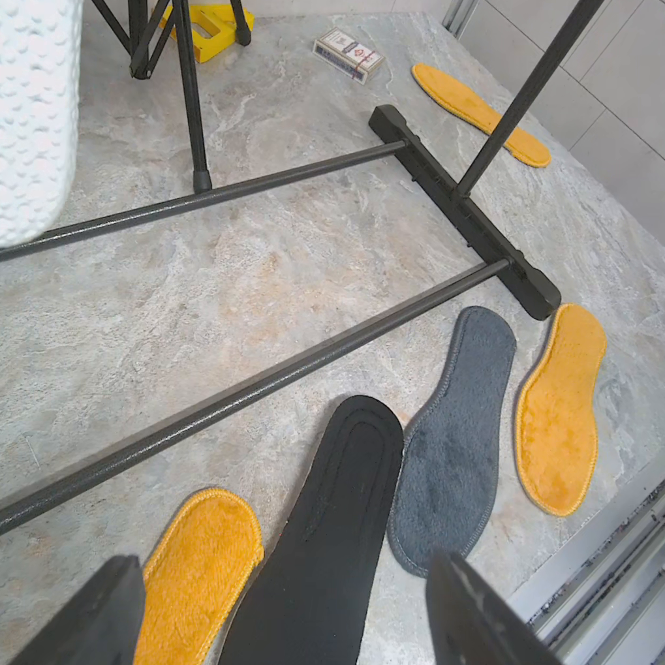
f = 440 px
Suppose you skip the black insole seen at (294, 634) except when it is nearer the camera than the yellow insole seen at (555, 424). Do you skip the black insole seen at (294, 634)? No.
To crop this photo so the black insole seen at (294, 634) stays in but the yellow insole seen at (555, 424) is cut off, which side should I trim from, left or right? Right.
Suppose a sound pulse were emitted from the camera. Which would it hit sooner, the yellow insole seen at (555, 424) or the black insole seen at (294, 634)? The black insole.
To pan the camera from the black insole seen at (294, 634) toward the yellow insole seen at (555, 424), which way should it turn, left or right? Right.
